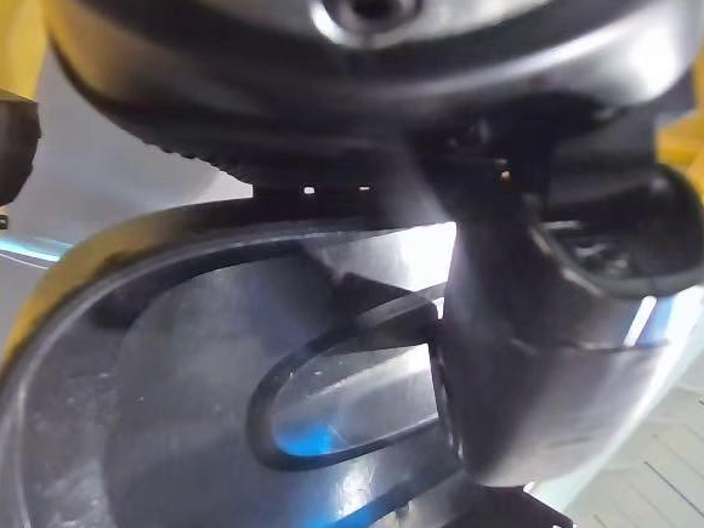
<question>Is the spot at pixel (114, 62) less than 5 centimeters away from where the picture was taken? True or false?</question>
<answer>true</answer>
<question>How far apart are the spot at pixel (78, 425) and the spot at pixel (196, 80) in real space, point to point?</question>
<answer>76 millimeters</answer>
